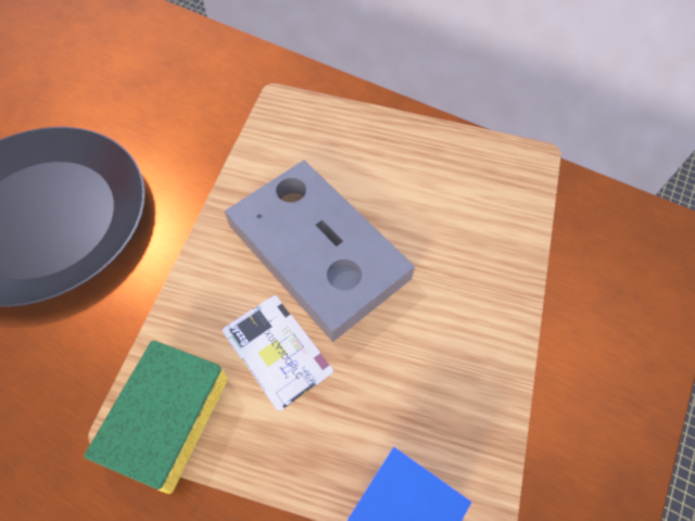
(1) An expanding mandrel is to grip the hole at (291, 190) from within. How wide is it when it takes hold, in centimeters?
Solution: about 2.8 cm
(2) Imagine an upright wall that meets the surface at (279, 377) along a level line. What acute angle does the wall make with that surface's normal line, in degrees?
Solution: about 0°
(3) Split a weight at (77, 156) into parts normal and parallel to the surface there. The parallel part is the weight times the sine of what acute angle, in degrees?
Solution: about 22°
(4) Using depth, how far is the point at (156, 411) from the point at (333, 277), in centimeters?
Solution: about 17.3 cm
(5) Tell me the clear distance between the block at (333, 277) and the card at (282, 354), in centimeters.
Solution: about 1.0 cm
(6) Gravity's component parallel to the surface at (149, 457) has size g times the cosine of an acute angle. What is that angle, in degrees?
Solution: about 90°
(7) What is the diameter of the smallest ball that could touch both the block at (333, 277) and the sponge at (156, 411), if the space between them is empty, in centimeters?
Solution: about 8.3 cm
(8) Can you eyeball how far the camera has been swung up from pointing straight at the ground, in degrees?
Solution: about 29°
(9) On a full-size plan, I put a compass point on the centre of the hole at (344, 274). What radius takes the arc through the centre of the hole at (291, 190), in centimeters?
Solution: about 10.0 cm
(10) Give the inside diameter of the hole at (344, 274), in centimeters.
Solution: about 2.9 cm
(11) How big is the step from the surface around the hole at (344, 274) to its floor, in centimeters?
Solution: about 1.0 cm
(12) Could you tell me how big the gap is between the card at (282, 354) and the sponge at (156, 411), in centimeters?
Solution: about 1.7 cm
